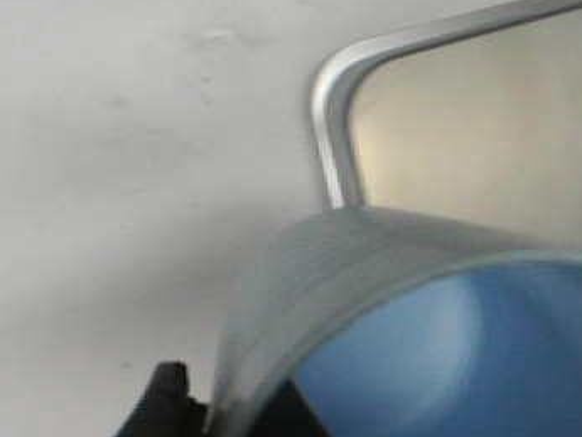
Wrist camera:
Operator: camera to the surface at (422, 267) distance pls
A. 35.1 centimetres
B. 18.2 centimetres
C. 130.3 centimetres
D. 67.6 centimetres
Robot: B. 18.2 centimetres
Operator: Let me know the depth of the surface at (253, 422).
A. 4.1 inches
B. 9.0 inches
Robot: A. 4.1 inches
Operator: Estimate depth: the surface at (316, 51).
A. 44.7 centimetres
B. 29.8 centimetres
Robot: B. 29.8 centimetres
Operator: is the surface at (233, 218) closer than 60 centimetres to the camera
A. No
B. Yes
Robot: B. Yes
